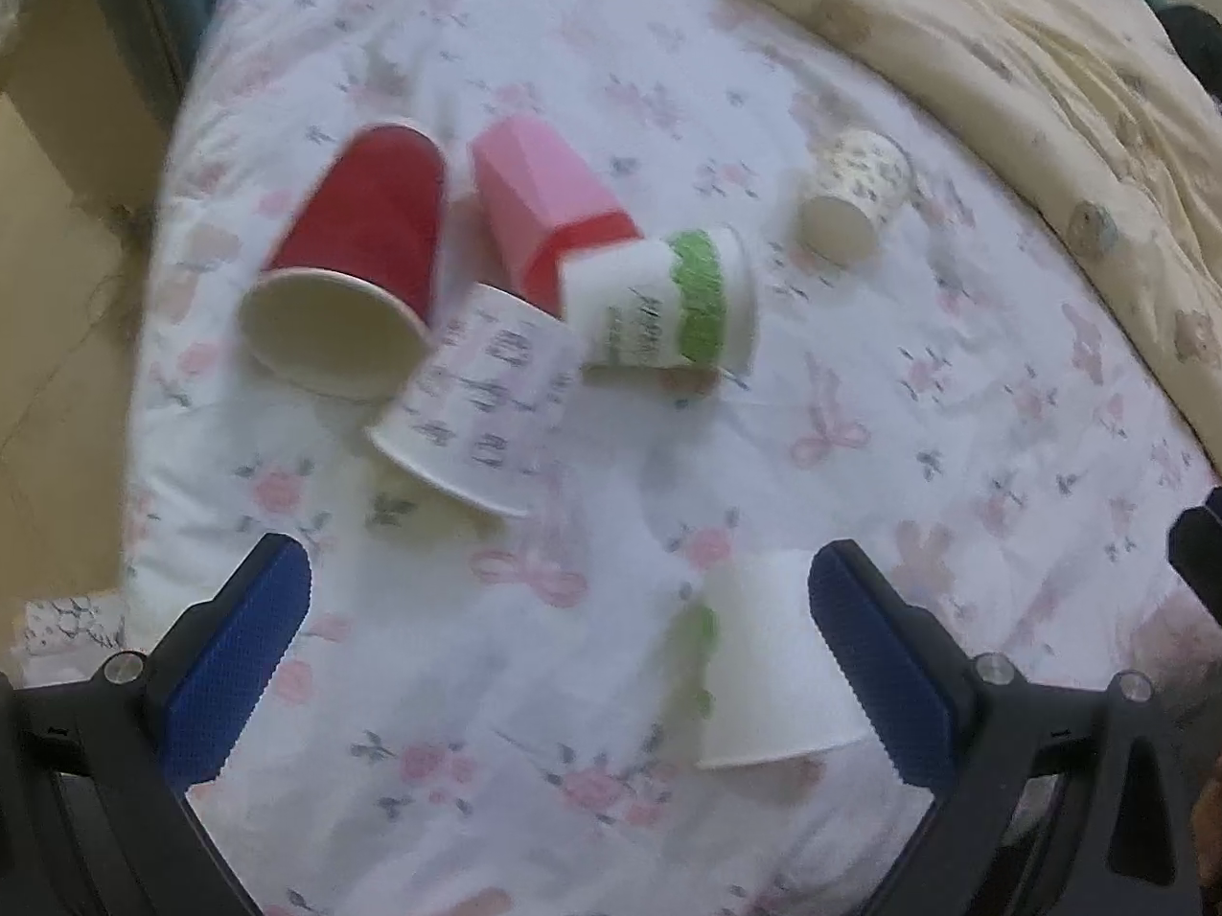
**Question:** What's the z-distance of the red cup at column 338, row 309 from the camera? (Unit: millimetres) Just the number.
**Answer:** 220

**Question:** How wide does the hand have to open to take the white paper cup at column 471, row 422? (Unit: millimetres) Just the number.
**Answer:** 54

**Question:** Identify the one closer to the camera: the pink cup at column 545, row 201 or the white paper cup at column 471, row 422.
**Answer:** white paper cup

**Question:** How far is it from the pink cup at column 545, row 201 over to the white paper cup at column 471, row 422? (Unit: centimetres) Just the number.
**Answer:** 11.2

